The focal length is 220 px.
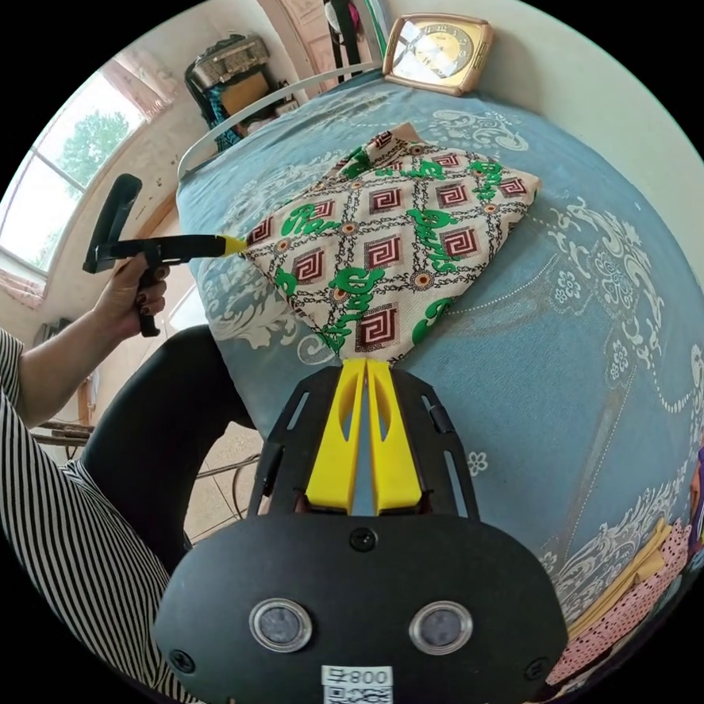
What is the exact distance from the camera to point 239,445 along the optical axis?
102.3cm

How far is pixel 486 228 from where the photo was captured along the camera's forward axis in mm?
253

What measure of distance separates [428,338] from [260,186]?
0.540m

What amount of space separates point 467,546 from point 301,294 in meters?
0.318

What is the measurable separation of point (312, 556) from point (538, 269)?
14.82 inches

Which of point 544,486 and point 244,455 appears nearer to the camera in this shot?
point 544,486

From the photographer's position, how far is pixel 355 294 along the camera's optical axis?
0.287m

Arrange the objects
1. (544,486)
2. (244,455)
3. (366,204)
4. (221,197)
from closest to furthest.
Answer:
(544,486) → (366,204) → (221,197) → (244,455)

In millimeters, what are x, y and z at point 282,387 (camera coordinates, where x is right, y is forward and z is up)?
(-91, 281, -46)

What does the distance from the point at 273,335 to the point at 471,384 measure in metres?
0.267

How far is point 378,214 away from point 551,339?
30.3cm

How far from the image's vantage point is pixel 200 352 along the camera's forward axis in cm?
32.9

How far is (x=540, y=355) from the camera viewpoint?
0.211 metres

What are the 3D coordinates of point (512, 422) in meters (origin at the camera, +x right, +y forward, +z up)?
(0.183, 0.203, -0.078)

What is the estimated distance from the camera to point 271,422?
277 millimetres

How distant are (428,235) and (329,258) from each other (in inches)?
5.73

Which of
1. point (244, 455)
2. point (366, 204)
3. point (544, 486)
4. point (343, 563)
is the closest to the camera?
point (343, 563)

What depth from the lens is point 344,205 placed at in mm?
326

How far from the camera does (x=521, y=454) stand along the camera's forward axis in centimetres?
19.0

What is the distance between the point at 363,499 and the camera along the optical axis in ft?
0.702

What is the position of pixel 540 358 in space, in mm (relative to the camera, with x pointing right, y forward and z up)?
(230, 210, -4)

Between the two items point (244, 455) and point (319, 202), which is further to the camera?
point (244, 455)

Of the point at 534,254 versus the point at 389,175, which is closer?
the point at 534,254
